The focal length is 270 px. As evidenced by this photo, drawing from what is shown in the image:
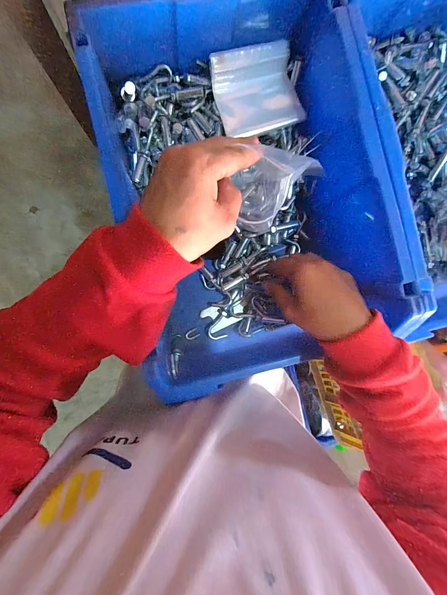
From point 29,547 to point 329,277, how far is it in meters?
0.33

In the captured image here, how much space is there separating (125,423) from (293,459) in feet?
0.63

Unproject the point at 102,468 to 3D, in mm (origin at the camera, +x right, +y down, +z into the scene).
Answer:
(-105, 143, 235)

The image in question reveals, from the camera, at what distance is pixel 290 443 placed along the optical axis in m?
0.35

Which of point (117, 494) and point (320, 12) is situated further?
point (320, 12)

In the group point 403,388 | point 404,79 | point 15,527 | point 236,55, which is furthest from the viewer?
point 404,79

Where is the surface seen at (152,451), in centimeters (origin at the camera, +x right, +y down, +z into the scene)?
(-7.0, 14.2, 26.3)

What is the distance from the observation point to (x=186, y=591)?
0.545 ft

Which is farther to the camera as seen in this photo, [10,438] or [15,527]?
[10,438]

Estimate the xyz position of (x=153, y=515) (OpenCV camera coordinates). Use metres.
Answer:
(-0.051, 0.151, 0.201)

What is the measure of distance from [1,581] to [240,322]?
0.33 metres

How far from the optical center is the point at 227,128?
35.3 cm

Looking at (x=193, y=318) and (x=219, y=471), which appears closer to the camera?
(x=219, y=471)

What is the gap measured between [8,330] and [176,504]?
195mm

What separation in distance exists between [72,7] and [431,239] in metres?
0.57

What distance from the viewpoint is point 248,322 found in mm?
428

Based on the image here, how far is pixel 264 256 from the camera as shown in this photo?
42.9cm

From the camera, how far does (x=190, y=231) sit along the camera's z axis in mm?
206

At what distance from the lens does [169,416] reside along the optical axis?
32.7 cm

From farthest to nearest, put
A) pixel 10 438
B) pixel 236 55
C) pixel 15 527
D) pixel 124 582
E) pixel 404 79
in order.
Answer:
1. pixel 404 79
2. pixel 236 55
3. pixel 10 438
4. pixel 15 527
5. pixel 124 582

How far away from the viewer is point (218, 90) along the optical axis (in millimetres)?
343

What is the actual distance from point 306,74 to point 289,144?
0.09 meters

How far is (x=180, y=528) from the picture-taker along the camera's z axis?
0.640 ft
